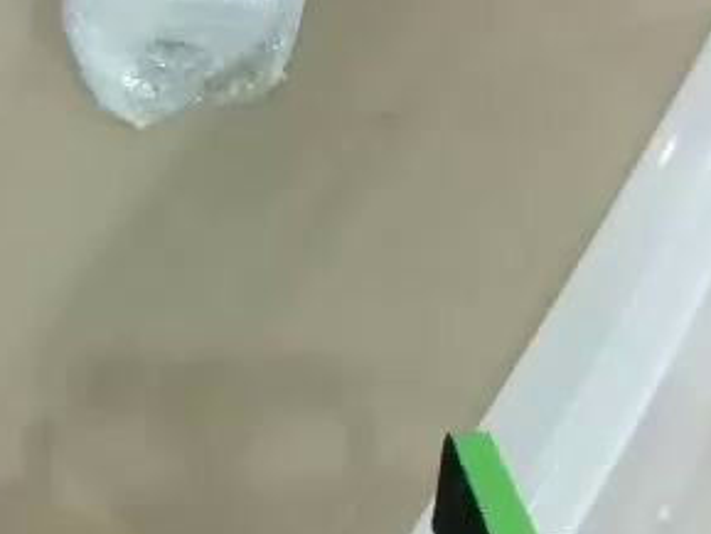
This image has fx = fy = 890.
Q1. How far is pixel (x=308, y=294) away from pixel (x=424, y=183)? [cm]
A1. about 5.3 cm

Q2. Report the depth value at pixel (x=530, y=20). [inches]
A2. about 12.3 in

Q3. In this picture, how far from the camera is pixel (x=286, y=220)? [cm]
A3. about 27.6 cm

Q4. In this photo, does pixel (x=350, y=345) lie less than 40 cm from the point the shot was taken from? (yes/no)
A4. yes

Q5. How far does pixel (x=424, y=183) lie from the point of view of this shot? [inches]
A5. about 11.5 in

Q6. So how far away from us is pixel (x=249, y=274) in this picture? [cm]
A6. about 27.1 cm

